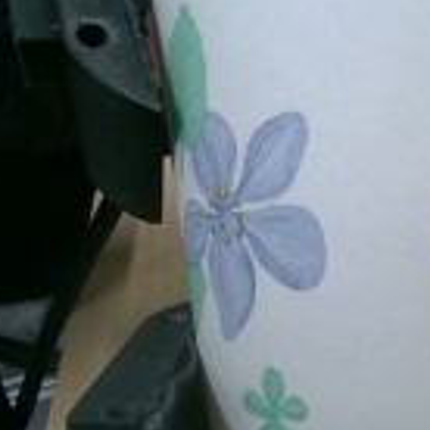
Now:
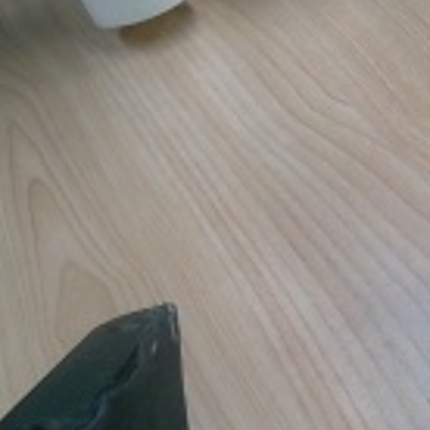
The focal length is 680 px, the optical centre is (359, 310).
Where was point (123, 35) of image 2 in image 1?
hidden
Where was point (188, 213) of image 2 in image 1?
out of view
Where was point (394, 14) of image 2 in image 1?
out of view
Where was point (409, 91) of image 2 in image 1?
out of view
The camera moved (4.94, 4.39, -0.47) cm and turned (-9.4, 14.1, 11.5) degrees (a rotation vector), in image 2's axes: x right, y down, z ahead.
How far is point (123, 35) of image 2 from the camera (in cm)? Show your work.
Same point in image 1: hidden, so can't triangulate
Depth by eye ≈ 35.0 cm
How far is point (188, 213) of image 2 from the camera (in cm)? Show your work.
Same point in image 1: out of view, so can't triangulate
Depth by eye ≈ 26.3 cm
